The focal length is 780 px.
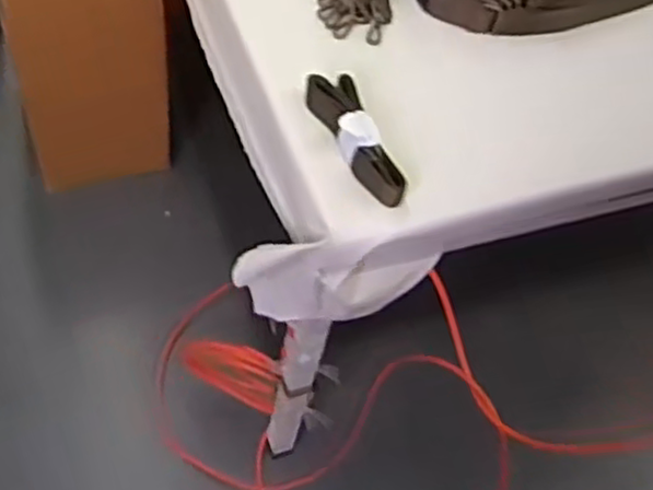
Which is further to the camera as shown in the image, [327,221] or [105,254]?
[105,254]

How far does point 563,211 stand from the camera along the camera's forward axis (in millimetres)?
1187

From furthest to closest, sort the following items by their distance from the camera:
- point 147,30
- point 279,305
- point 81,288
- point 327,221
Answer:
point 81,288
point 147,30
point 279,305
point 327,221

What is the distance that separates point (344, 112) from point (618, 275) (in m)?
1.362

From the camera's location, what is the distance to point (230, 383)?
60.85 inches

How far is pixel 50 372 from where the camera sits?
1629mm

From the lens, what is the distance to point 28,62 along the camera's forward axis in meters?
1.610

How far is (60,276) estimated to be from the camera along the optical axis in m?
1.795

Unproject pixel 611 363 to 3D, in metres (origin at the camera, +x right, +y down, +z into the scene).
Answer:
(0.768, 0.319, 2.100)

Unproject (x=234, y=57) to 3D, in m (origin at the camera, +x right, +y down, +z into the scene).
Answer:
(-0.132, -0.269, 1.112)

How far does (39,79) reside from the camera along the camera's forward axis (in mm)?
1640

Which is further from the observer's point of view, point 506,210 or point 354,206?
point 506,210

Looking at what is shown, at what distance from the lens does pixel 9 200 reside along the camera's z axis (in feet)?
6.950

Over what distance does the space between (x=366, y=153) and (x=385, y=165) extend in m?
0.027

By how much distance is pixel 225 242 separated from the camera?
73.76 inches

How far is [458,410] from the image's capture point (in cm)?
135.5

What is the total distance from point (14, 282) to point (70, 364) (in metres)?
0.226

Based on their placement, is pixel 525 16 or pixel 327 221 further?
pixel 525 16

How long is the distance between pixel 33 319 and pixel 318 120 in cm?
98.6

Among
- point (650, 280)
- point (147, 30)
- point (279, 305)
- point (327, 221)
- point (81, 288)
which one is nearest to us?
point (327, 221)

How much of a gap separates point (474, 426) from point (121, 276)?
36.30 inches

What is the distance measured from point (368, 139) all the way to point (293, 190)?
0.415ft

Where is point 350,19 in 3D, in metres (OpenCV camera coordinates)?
(0.034, -0.316, 1.088)
